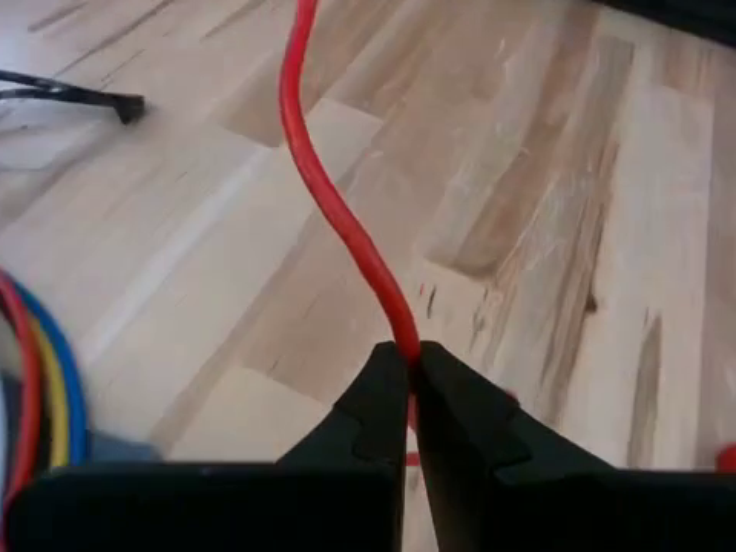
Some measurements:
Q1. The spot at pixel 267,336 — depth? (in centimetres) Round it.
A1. Roughly 20 centimetres.

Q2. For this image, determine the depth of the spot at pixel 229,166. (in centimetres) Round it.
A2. Somewhere near 24 centimetres.

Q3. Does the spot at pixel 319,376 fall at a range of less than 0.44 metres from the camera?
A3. yes

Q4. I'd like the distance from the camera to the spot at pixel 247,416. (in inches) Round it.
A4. About 7 inches from the camera.

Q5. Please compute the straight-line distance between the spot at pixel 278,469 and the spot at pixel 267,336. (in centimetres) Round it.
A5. They're about 16 centimetres apart.

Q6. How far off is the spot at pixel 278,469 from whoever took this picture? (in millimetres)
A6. Its depth is about 36 millimetres.

